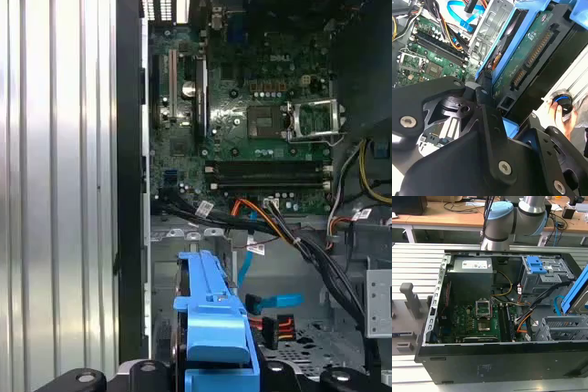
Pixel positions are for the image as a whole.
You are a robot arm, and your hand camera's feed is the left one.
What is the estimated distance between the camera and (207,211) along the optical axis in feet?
1.28

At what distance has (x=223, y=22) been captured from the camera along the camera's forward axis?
455 millimetres

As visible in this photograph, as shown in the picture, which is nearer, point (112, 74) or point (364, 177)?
point (364, 177)

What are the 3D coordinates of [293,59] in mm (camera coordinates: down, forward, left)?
(-176, 474, -125)

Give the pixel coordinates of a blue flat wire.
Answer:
(265, 301)

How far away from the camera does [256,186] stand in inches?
17.69

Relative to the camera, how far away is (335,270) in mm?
386

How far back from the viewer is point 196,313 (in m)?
0.12

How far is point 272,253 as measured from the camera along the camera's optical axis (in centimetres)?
48.1

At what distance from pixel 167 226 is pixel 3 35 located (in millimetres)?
335

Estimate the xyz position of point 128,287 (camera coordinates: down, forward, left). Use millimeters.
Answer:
(76, 296, 56)

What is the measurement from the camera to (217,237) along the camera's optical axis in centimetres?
32.5

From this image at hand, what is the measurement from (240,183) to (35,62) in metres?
0.31

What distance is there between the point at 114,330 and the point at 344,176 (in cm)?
35.9

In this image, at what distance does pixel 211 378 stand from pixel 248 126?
1.299 ft

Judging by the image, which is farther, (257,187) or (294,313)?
(294,313)

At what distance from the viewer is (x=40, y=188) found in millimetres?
468

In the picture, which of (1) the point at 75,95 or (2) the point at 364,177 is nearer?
(2) the point at 364,177
